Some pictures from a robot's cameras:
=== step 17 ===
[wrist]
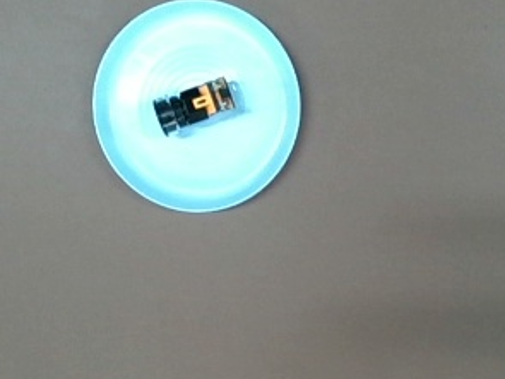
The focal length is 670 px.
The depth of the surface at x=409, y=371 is 0.620 m.
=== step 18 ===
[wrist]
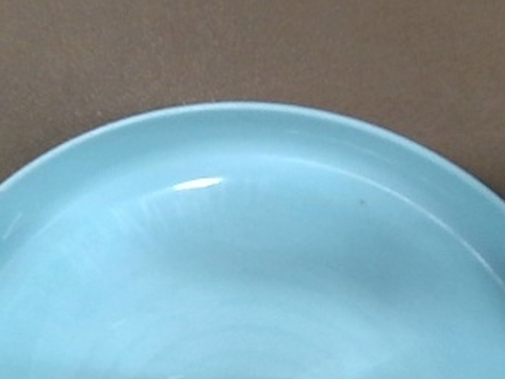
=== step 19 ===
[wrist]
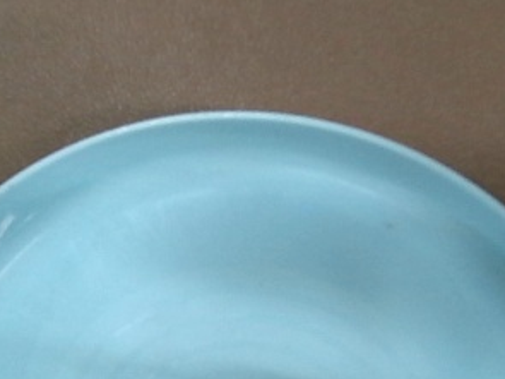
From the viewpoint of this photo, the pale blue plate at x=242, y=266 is 0.152 m away.
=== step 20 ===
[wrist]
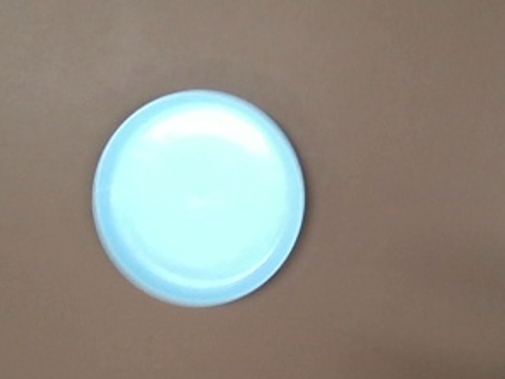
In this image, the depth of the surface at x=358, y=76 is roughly 0.580 m.
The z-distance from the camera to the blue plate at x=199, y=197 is 0.592 m.
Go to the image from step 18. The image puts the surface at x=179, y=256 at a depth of 0.166 m.
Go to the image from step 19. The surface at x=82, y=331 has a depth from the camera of 0.157 m.
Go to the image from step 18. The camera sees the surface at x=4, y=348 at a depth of 0.171 m.
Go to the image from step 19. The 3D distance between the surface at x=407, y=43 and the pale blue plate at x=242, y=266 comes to 0.063 m.
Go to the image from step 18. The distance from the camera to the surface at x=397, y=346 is 0.159 m.
